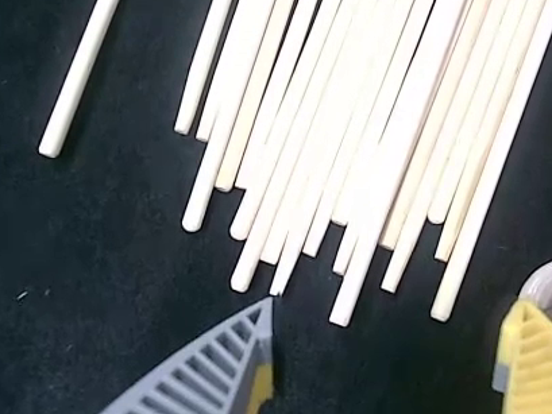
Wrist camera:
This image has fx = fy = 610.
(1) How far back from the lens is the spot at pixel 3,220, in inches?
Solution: Depth: 7.6 inches.
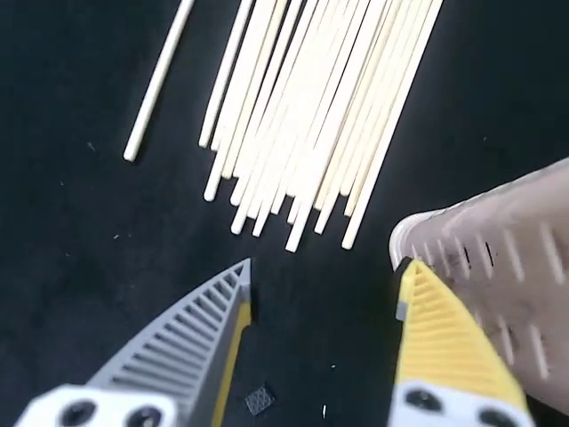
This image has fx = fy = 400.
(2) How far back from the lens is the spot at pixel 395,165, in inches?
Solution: Depth: 8.9 inches.
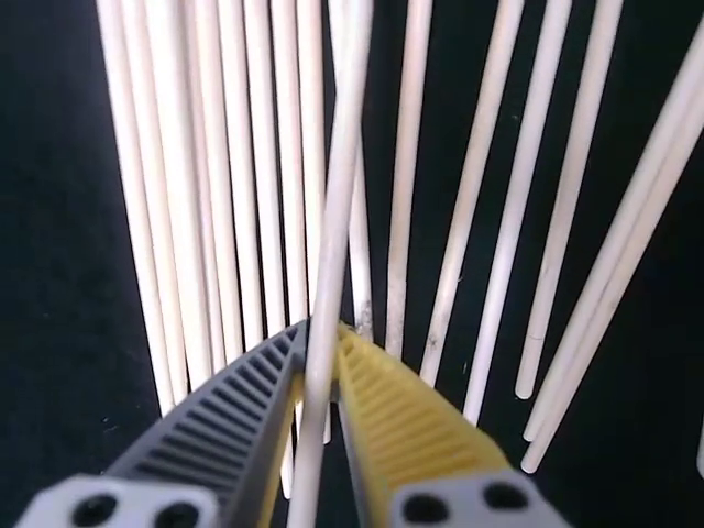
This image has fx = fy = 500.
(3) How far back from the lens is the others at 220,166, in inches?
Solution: Depth: 5.2 inches.
